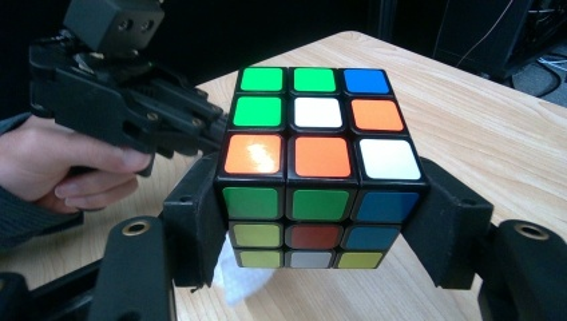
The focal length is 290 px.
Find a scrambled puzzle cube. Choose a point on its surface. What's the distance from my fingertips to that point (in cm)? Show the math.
Where the fingertips would meet: at (306, 177), depth ~ 11.2 cm
Scrambled puzzle cube: at (321, 182), depth ~ 6.8 cm
Forward = object depth - fingertip depth = 6.8 - 11.2 = -4.4 cm
Right of the fingertips ~ 0.0 cm
Down from the fingertips ~ -0.1 cm
Distance = sqrt(forward**2 + right**2 + down**2) = sqrt((-4.4)**2 + 0.0**2 + (-0.1)**2) = 4.4 cm
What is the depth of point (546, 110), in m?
0.300
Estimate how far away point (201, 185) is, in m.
0.066
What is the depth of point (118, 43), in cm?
15.2
